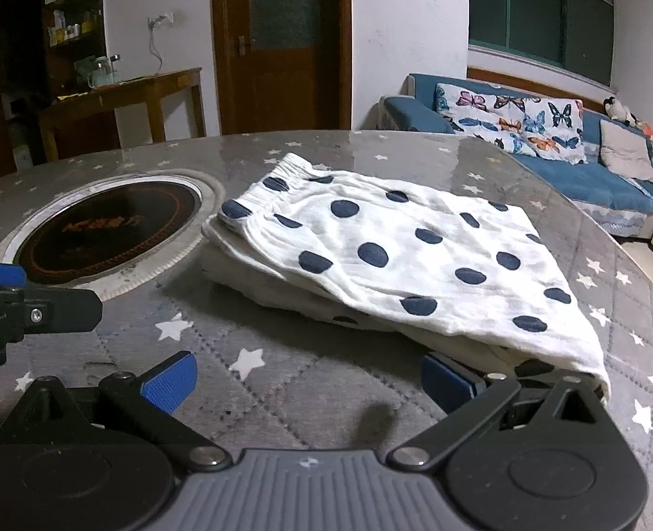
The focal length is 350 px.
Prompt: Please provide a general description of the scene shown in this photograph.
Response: The photograph shows a domestic room in which a white garment with dark polka dots rests on a grey quilted cover with white stars, beside a round dark panel. Black gripper parts with blue pads occupy the foreground. A blue sofa with patterned cushions, a wooden side table and a wooden door are visible in the background.

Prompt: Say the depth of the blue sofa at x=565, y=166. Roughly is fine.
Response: 1.7m

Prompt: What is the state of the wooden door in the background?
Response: The wooden door appears to be shut.

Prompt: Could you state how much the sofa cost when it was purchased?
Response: The purchase price of the sofa cannot be determined from the photograph.

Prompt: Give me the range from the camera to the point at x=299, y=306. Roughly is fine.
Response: 0.2m

